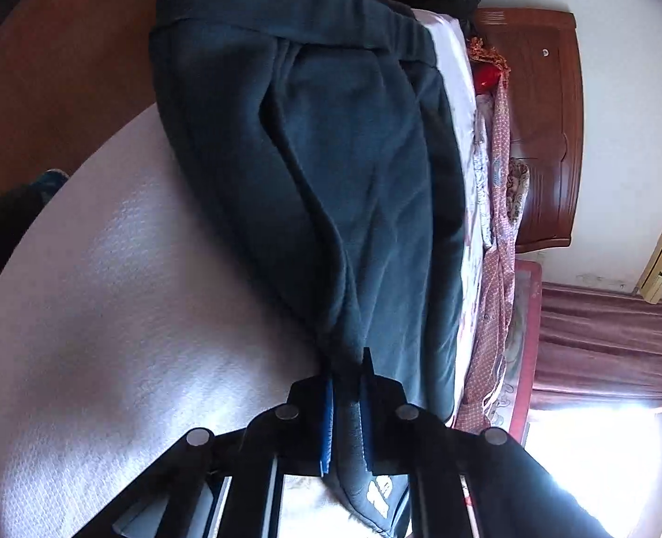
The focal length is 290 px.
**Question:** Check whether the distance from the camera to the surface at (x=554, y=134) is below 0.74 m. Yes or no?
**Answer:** no

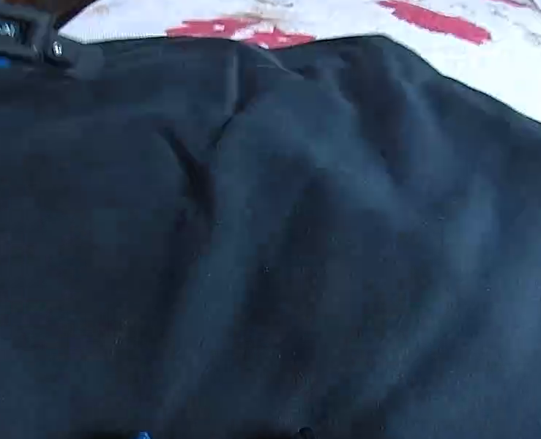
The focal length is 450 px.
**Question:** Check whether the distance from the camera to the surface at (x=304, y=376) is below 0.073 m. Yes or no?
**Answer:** no

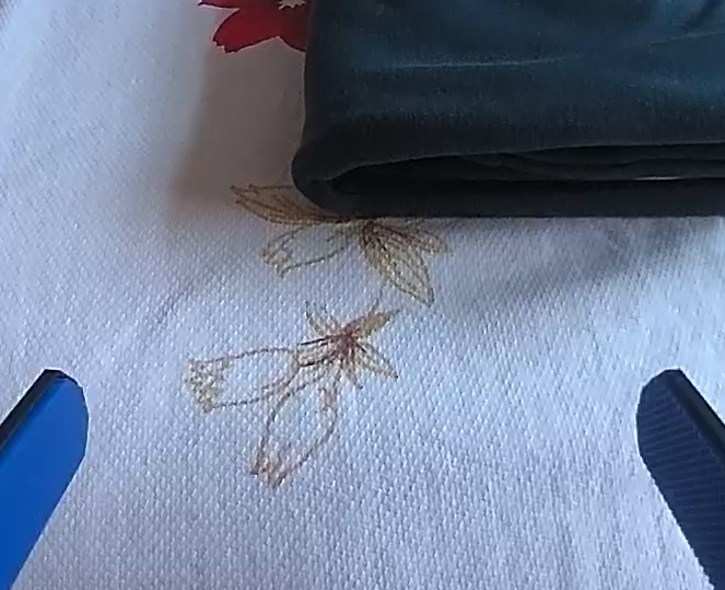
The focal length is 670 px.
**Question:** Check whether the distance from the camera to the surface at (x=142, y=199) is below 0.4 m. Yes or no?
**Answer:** yes

